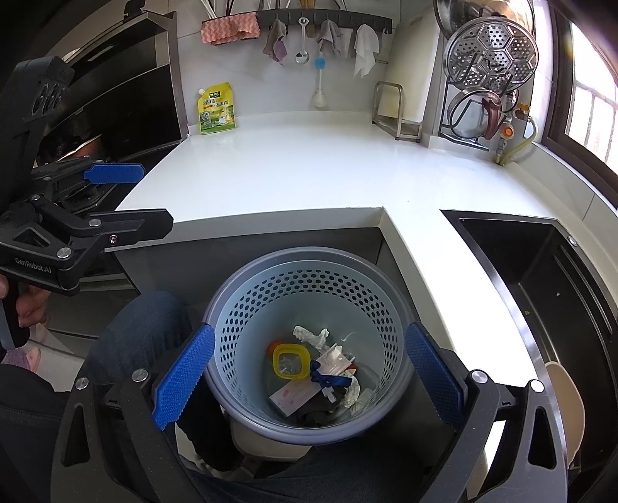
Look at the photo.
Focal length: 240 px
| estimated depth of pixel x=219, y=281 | 0.403m |
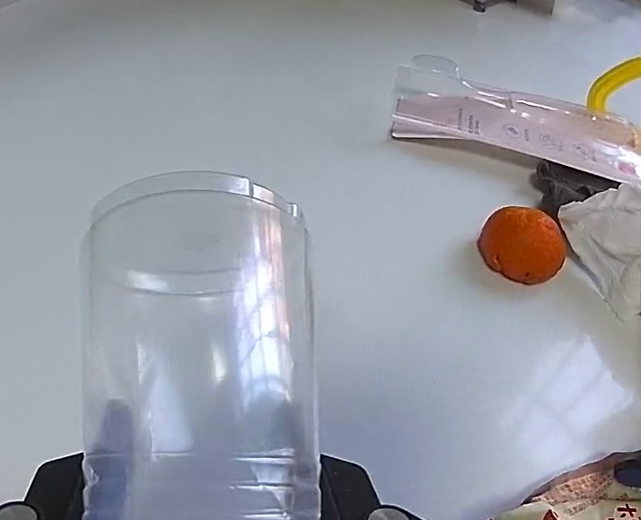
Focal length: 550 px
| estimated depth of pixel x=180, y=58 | 0.380m |
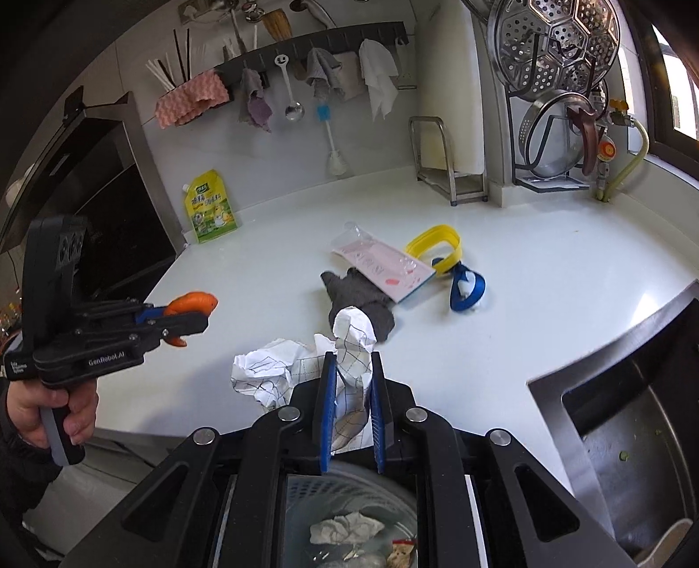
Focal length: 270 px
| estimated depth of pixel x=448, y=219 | 0.430m |
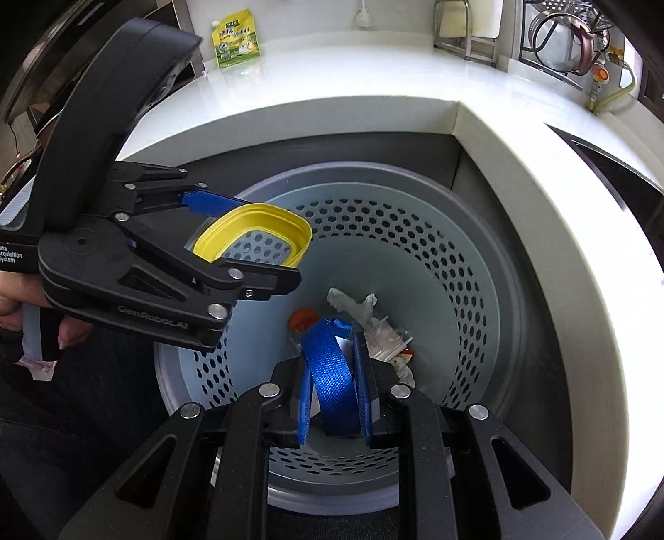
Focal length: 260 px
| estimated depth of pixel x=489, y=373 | 0.131m |
